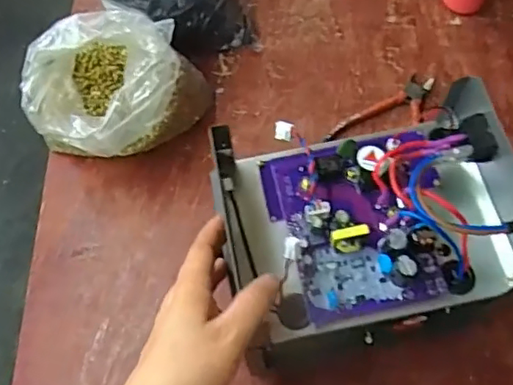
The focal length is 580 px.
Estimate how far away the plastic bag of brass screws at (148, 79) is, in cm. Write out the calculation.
Edge pixels: (20, 90), (212, 91)
True size: about 19.8 cm
Apparent size = sqrt((212 - 20)^2 + (91 - 90)^2) = 192 px
Depth = focal length * true size / apparent size = 580 * 19.8 / 192 = 59.8 cm
